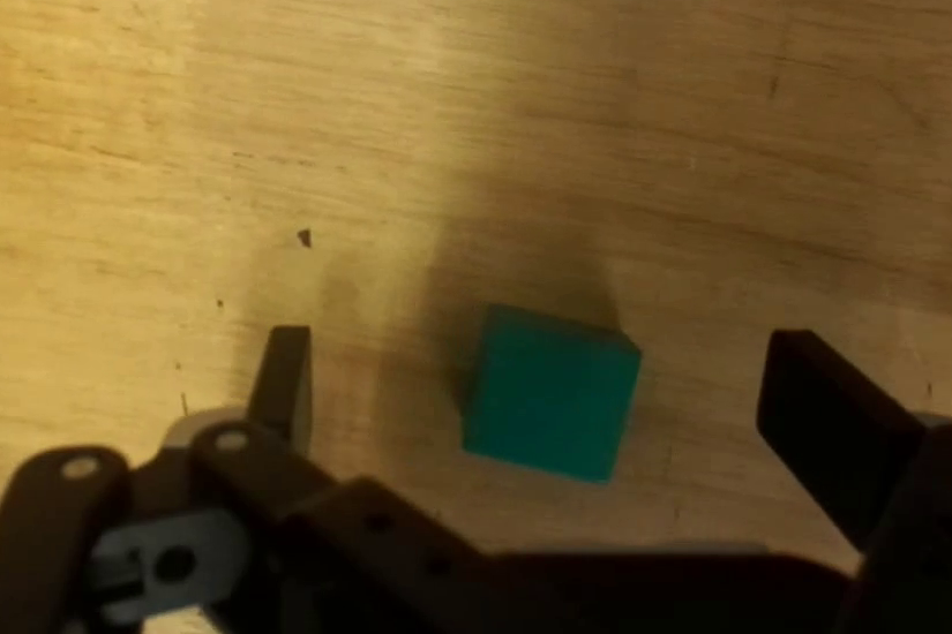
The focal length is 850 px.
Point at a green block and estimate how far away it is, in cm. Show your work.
Position in the image: (560, 365)
Edge pixels: (476, 377), (626, 411)
Apparent size = sqrt((626 - 476)^2 + (411 - 377)^2) = 154 px
Physical size ≈ 3.4 cm
Distance from the camera = focal length * physical size / apparent size = 850 * 3.4 / 154 = 18.8 cm
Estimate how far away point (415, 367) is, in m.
0.215
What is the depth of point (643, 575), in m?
0.092
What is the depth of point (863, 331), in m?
0.206
